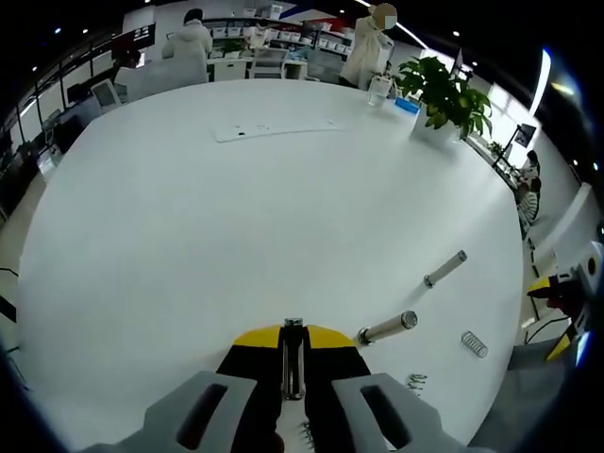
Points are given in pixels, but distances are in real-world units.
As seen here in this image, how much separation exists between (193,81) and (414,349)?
1.262 meters

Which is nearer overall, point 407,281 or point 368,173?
point 407,281

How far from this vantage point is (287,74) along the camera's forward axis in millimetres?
2310

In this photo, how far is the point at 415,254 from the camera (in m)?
0.212

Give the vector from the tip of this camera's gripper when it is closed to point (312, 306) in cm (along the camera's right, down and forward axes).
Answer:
(1.0, 0.0, 4.1)

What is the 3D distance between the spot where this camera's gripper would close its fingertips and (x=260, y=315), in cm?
4.4

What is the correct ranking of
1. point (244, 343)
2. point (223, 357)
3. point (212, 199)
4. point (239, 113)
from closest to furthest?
point (244, 343) < point (223, 357) < point (212, 199) < point (239, 113)

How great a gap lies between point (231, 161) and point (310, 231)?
0.500 ft

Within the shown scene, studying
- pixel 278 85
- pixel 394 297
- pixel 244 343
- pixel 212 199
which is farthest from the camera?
pixel 278 85

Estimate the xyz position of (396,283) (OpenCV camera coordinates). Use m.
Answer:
(0.103, 0.050, 0.182)

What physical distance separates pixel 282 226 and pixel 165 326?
0.145 m

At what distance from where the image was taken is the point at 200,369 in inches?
4.29

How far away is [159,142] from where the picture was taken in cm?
26.8

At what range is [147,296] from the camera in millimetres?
131

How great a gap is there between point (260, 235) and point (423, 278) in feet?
0.615

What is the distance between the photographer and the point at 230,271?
163mm

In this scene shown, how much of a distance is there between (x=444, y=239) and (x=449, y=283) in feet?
0.257

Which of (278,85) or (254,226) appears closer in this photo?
(254,226)

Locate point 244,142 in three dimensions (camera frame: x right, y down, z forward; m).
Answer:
(-0.085, -0.153, 0.294)

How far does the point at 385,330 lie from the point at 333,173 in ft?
0.734

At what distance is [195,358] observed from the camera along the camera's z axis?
113mm

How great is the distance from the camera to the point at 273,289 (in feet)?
0.526

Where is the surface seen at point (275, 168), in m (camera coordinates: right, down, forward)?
(-0.029, -0.091, 0.259)

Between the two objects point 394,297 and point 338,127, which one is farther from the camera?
point 338,127

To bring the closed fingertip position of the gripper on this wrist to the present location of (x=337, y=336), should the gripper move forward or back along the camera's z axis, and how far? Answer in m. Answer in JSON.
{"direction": "back", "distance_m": 0.024}

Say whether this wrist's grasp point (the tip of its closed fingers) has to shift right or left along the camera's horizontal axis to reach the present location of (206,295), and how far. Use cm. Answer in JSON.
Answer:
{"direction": "left", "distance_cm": 7.7}

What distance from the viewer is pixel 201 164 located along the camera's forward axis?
0.243m
